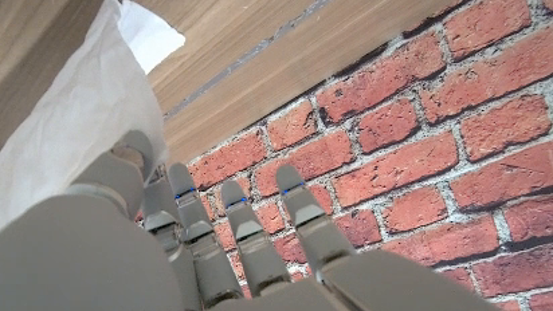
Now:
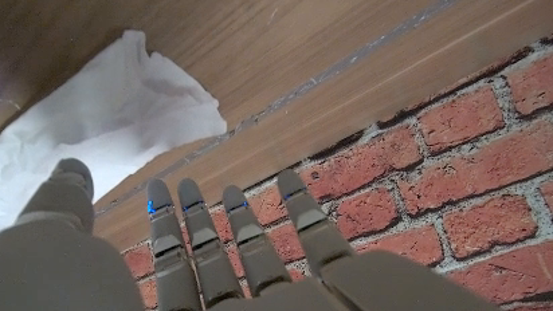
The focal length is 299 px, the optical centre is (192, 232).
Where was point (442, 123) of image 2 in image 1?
[467, 27]
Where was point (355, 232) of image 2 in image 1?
[375, 145]
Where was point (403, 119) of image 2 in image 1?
[429, 27]
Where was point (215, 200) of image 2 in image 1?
[243, 124]
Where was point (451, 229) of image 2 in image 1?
[468, 134]
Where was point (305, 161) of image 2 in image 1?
[329, 79]
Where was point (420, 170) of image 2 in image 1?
[442, 78]
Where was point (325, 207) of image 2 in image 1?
[348, 124]
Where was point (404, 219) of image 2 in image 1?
[423, 127]
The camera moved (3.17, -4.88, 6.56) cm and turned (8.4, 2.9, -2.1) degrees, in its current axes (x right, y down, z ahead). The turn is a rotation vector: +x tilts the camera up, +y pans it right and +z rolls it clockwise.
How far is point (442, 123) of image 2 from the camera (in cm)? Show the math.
Same point in image 1: (467, 27)
Lens distortion: small, but non-square pixels can throw off triangulation
Depth by eye ≈ 41.6 cm
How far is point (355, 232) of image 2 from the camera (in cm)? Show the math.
Same point in image 1: (375, 145)
Lens distortion: small, but non-square pixels can throw off triangulation
Depth by eye ≈ 46.7 cm
